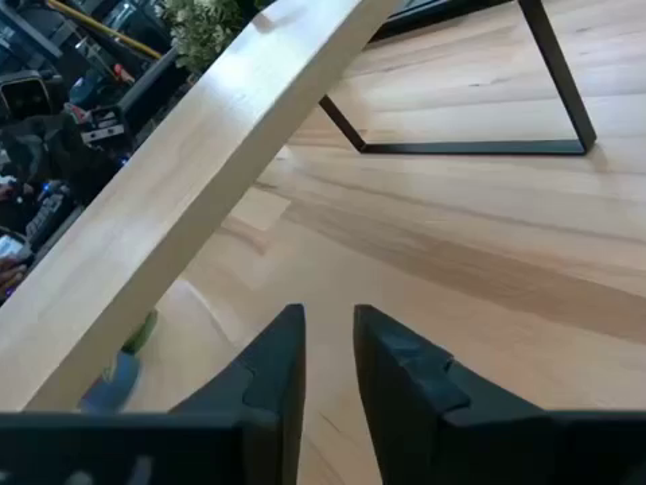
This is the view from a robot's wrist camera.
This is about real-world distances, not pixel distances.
Going straight from point (76, 344) to point (124, 276) covers 0.024 m.
The camera is separated from point (30, 379) by 0.131 m.
Out of point (586, 247) and point (264, 143), closest to the camera is point (264, 143).
The picture puts point (631, 27) at a depth of 0.281 m.
Of point (76, 344) and point (245, 400), the shallower in depth is point (245, 400).
Point (124, 276) lies at roughly 0.134 m from the camera.
From point (631, 27) to point (264, 143) it is 0.268 m.
